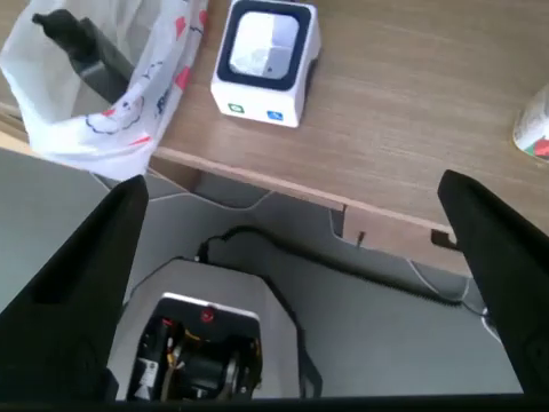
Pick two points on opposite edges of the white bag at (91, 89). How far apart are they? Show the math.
Actual span ≈ 18.2 cm
Edges: (12, 89), (183, 89)
Apparent span = 183 - 12 = 171 px
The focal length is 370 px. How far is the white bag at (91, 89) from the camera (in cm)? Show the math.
Depth = focal length × actual span / apparent span = 370 × 18.2 / 171 = 39.4 cm
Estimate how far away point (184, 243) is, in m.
1.203
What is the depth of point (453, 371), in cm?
98.9
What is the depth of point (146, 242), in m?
1.232
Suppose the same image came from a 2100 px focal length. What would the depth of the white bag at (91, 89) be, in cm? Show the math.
Depth = focal length × actual span / apparent span = 2100 × 18.2 / 171 = 223.5 cm
